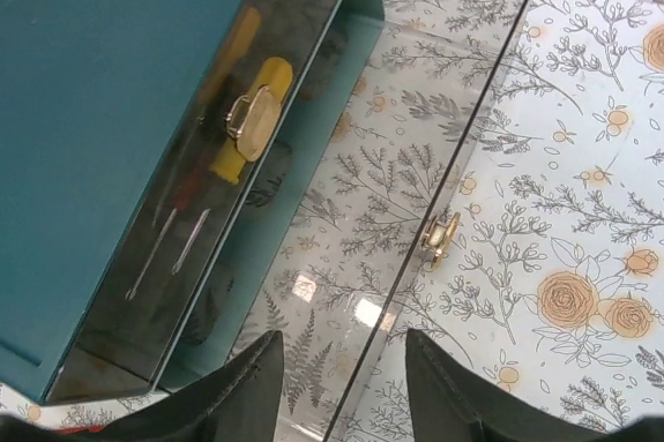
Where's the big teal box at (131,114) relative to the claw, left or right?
left

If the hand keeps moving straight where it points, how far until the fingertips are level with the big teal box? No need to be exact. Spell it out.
one hundred fifteen millimetres

